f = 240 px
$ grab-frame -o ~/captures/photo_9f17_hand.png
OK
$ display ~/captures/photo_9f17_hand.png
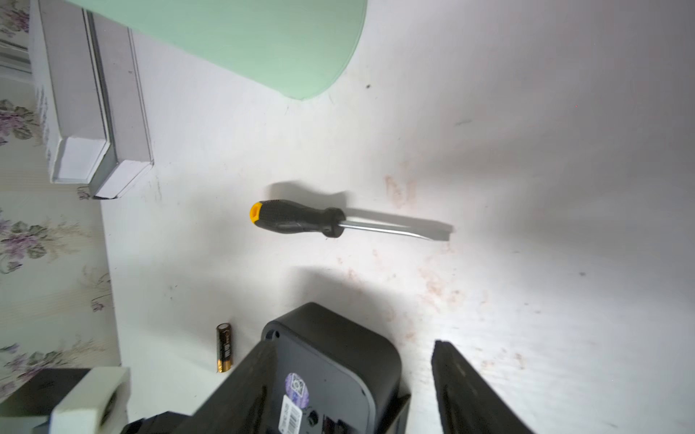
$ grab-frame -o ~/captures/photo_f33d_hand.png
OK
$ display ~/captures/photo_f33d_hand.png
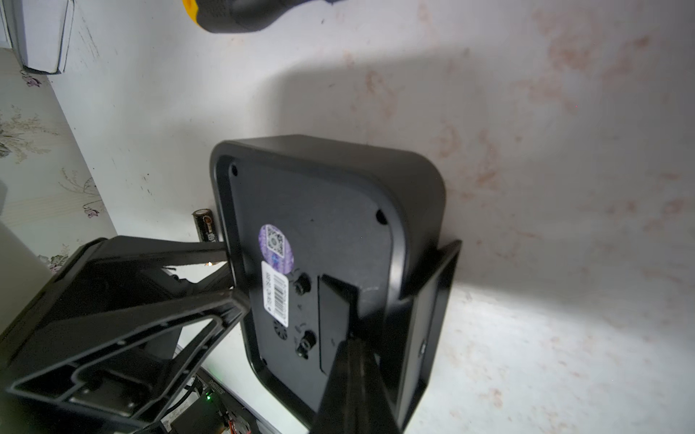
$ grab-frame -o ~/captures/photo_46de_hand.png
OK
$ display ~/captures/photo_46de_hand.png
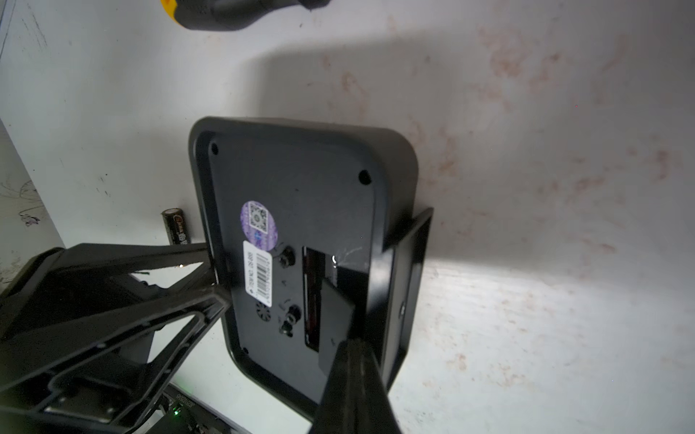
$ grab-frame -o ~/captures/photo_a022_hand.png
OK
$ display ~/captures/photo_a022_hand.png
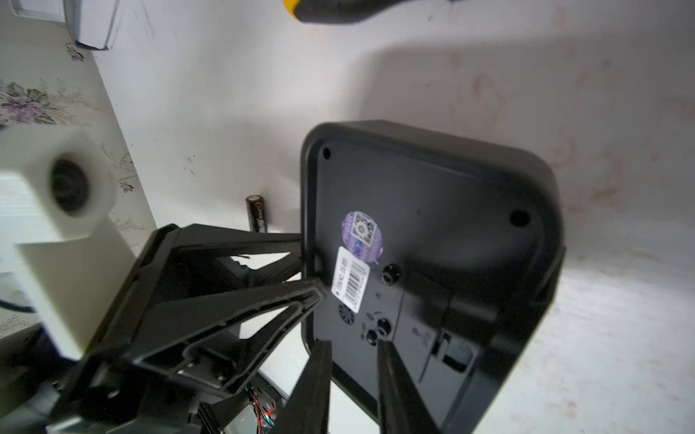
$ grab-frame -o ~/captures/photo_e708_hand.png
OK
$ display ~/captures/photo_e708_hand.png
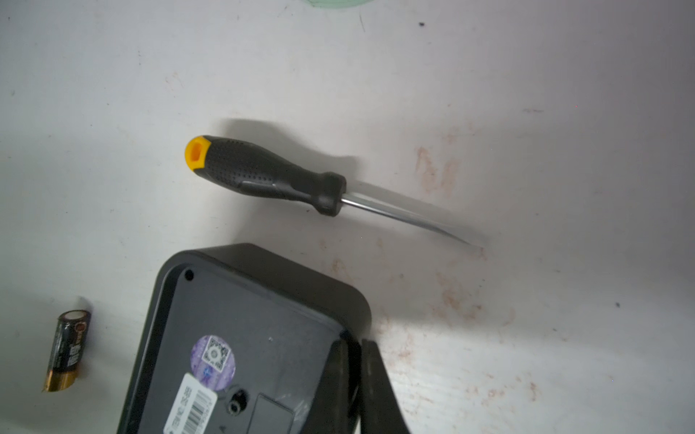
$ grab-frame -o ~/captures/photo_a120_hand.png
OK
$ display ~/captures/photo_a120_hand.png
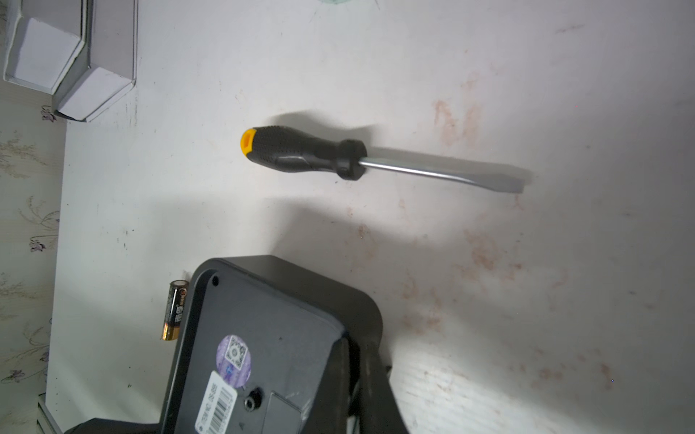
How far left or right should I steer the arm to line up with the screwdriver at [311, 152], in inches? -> That's 0.8 inches left.
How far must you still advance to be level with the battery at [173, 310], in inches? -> Still 3.4 inches.
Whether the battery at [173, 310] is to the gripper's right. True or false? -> False.
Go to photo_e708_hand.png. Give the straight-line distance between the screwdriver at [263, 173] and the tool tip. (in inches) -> It measures 3.3 inches.
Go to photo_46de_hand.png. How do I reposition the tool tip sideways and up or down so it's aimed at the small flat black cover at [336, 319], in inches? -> Move the gripper 0.2 inches left and 0.4 inches up.
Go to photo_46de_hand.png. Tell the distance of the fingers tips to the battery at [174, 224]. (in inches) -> 7.4 inches from the fingertips.
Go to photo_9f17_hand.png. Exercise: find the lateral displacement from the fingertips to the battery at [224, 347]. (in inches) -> 5.6 inches left, more or less.
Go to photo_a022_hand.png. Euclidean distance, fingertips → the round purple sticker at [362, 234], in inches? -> About 1.8 inches from the round purple sticker at [362, 234].
